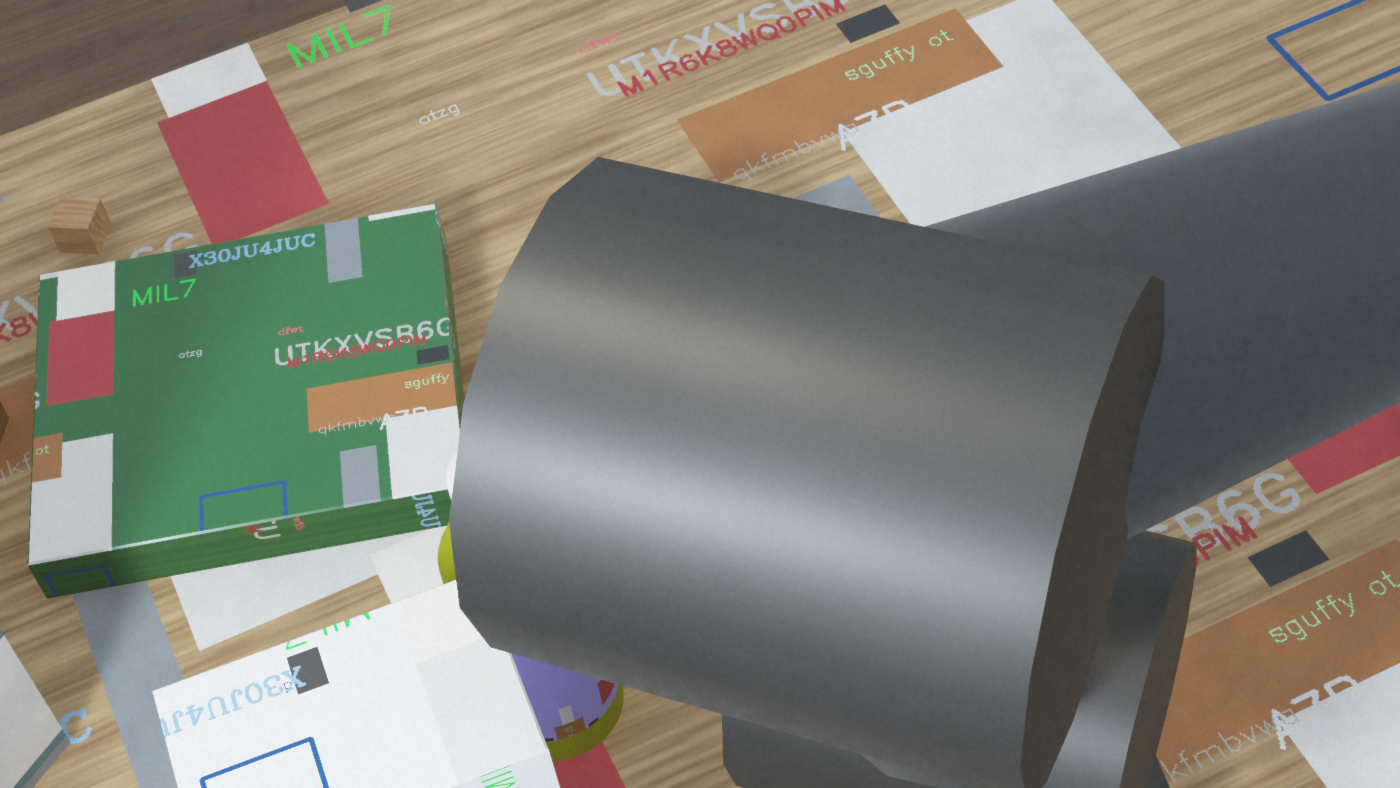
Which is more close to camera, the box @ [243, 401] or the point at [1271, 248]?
The point at [1271, 248], by the look of it.
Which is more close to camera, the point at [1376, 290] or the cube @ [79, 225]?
The point at [1376, 290], by the look of it.
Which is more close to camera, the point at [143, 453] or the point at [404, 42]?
The point at [143, 453], by the look of it.
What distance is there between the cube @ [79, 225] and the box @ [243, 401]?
They're about 5.7 inches apart.
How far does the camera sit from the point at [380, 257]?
The camera is 38.8 inches from the point at [380, 257].
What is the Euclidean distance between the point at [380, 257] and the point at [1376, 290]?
I get 20.6 inches.
